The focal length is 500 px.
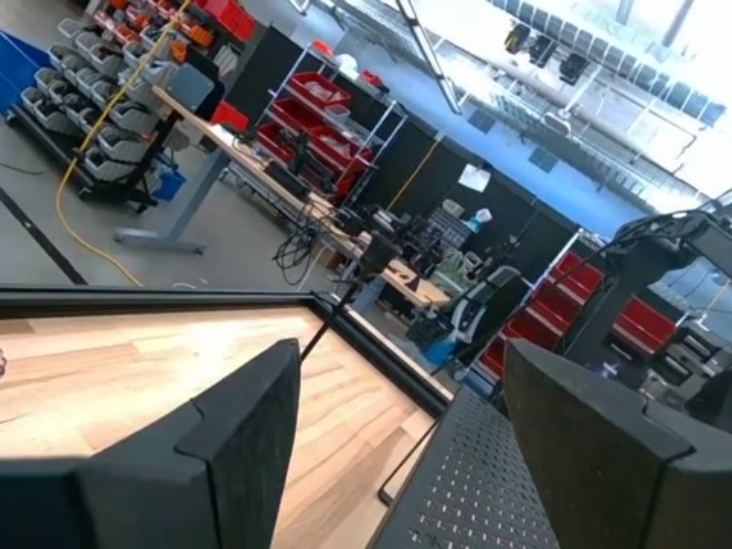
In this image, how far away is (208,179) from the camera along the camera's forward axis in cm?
286.1

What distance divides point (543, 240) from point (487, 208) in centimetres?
57.5

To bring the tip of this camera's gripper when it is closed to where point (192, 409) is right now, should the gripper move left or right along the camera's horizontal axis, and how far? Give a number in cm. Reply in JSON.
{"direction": "left", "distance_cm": 3.5}

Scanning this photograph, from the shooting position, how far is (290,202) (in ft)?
7.416

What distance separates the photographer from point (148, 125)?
9.331 feet

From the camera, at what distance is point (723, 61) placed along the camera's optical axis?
314.8 centimetres

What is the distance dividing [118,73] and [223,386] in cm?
319.3

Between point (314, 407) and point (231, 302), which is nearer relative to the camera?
point (314, 407)

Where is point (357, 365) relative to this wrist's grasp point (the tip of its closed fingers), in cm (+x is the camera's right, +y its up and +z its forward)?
(-2.2, -11.8, 64.0)

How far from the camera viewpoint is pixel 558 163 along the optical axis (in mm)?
4591

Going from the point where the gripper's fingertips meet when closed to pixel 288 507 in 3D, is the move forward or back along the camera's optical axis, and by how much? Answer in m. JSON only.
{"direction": "forward", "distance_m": 0.274}

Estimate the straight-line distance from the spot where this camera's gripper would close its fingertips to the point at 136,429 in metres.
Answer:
0.310

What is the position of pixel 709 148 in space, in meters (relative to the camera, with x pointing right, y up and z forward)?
(2.532, 0.927, 3.640)

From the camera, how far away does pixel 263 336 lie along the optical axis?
622 millimetres

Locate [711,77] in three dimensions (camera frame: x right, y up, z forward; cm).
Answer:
(227.3, 130.1, 325.6)

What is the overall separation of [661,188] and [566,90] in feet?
3.816

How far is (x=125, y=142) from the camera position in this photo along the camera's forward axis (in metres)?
2.812

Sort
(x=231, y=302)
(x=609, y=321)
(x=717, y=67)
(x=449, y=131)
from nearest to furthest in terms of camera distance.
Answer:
1. (x=231, y=302)
2. (x=609, y=321)
3. (x=717, y=67)
4. (x=449, y=131)

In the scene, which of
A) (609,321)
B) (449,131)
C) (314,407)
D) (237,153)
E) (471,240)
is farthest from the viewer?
(449,131)

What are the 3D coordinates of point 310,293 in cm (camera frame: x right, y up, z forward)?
(-9.7, -3.3, 85.3)

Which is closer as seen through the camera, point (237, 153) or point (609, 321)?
point (609, 321)

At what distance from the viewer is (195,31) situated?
2629 mm

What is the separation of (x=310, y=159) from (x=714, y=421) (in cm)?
246.7

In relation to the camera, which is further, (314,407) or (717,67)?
(717,67)

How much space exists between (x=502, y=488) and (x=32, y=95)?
142.14 inches

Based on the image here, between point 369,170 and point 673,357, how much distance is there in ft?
14.743

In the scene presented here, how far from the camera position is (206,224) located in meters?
3.811
